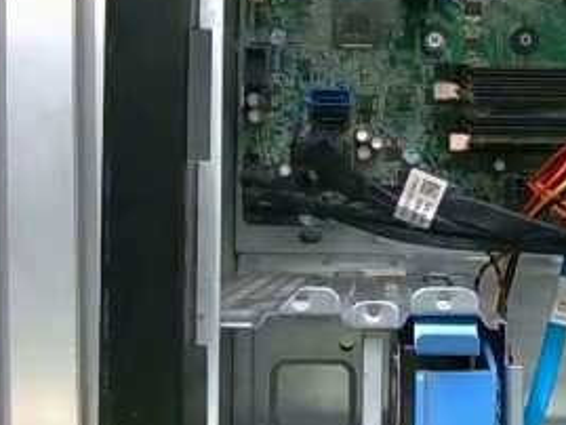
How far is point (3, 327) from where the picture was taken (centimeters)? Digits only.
39.1

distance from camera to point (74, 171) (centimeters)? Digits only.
38.6

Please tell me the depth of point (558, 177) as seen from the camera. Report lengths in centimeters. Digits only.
27.9

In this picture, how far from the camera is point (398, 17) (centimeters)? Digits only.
34.7

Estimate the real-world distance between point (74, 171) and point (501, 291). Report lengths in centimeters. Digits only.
19.8

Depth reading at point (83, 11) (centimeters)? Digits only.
38.3

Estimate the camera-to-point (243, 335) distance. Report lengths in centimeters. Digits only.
37.1

